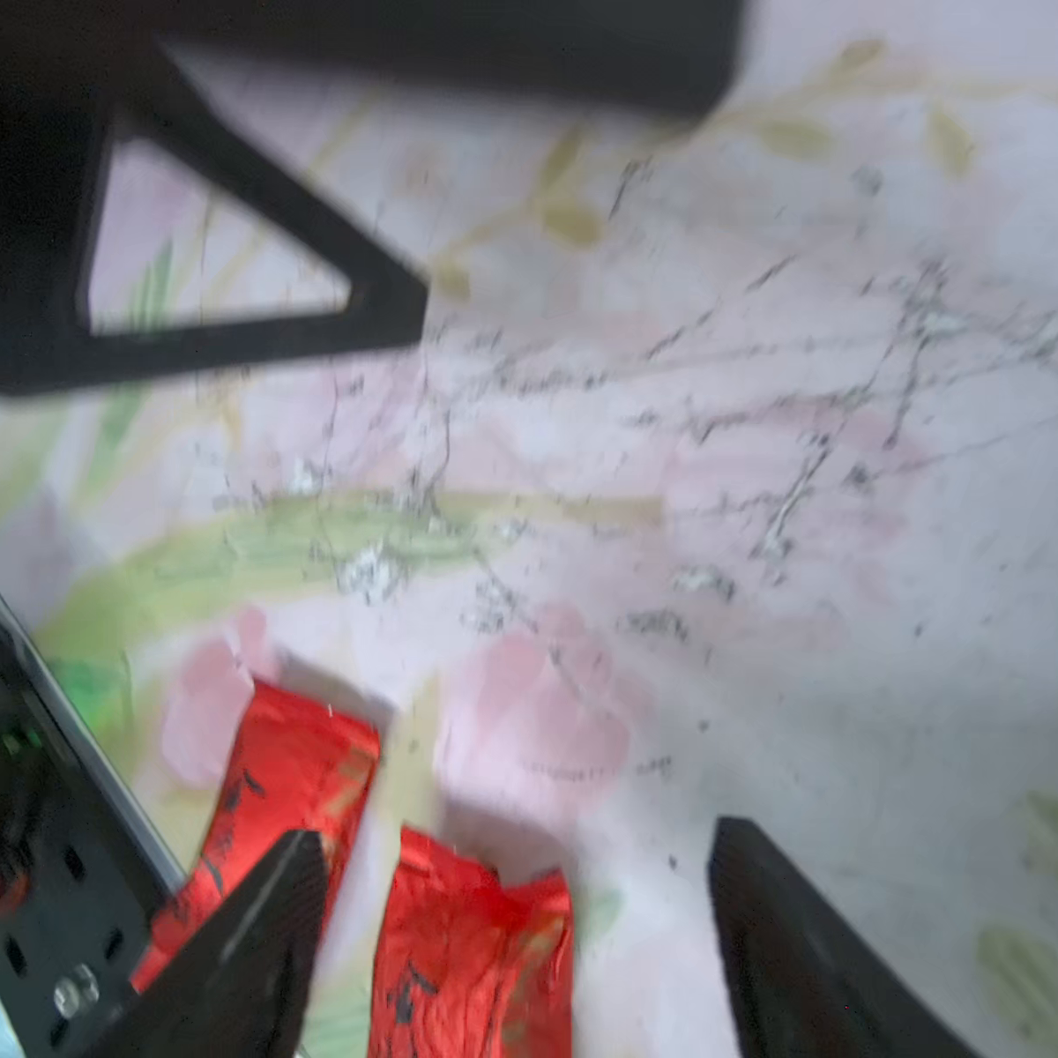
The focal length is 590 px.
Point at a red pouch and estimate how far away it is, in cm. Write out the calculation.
Pixel: (475, 942)
Endpoints: (378, 942), (572, 945)
Apparent size = √((572 − 378)² + (945 − 942)²) = 194 px
True size ≈ 5.4 cm
Distance = focal length × true size / apparent size = 590 × 5.4 / 194 = 16.4 cm
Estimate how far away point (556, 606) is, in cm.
19.2
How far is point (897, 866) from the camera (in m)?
0.147
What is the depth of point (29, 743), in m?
0.242
